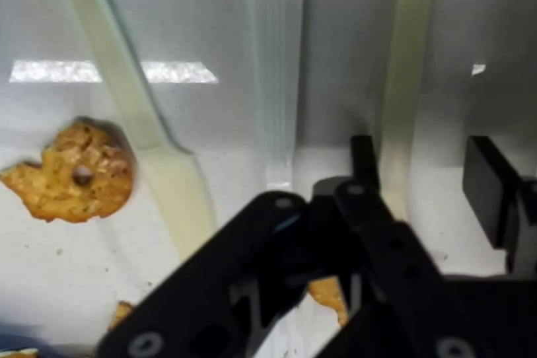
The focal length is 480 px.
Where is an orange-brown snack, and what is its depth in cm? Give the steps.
Pixel: (71, 198)
Edges: (49, 145), (96, 215)
Size in pixels = sqrt((96 - 49)**2 + (215 - 145)**2) = 84 px
Real size ~ 2.8 cm
Depth = focal length * real size / size in pixels = 480 * 2.8 / 84 = 16.0 cm
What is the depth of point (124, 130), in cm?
15.6
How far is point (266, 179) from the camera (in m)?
0.172
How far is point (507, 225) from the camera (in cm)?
13.7
